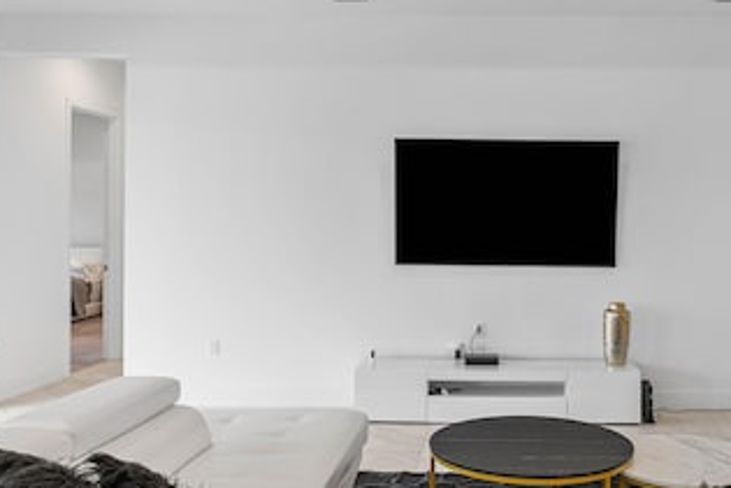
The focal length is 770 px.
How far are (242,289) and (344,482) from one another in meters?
2.54

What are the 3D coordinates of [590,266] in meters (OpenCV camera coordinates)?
(1.51, 0.15, 4.97)

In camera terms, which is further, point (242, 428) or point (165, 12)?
point (165, 12)

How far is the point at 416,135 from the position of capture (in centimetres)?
518

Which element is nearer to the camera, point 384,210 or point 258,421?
point 258,421

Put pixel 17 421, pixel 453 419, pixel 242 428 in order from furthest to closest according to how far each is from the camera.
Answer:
pixel 453 419 → pixel 242 428 → pixel 17 421

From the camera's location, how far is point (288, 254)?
5.39 m

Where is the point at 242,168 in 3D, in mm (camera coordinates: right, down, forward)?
(-793, -515, 5430)

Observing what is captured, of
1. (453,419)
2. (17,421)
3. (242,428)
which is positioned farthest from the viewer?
(453,419)

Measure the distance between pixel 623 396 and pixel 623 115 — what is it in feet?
6.03

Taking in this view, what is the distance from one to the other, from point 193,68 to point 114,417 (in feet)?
10.5

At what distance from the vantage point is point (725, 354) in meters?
4.83

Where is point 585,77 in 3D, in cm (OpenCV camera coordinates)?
(147, -111, 493)

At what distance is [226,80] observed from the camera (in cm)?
542

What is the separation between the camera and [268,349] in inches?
214

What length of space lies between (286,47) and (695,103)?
2769 millimetres

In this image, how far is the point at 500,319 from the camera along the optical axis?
16.8 ft

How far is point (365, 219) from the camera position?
528 cm

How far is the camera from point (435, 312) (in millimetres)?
5193

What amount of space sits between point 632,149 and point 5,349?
4.49 metres

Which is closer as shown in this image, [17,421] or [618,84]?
[17,421]

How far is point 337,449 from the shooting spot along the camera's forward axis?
9.79 ft

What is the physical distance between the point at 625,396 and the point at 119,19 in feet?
13.5
